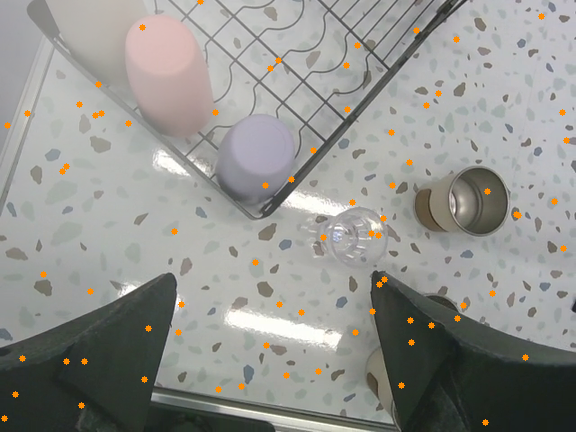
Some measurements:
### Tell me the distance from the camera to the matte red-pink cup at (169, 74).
Around 27.1 centimetres

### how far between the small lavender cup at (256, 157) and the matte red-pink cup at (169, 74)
Around 9.3 centimetres

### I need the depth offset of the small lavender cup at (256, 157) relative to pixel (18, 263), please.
Around -7.9 centimetres

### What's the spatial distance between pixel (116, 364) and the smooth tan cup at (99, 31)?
Around 28.6 centimetres

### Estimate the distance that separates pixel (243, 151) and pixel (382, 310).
Around 18.9 centimetres

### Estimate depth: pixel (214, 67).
Around 40.8 centimetres

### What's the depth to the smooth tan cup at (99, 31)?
Around 28.0 centimetres

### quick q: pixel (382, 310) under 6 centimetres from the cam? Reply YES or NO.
NO

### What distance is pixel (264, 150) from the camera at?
Around 28.3 centimetres

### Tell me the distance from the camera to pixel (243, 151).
Around 28.0 centimetres

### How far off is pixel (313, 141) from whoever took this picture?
Around 43.0 centimetres

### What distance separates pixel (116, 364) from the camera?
Around 9.7 centimetres

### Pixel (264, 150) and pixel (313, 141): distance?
Around 16.0 centimetres

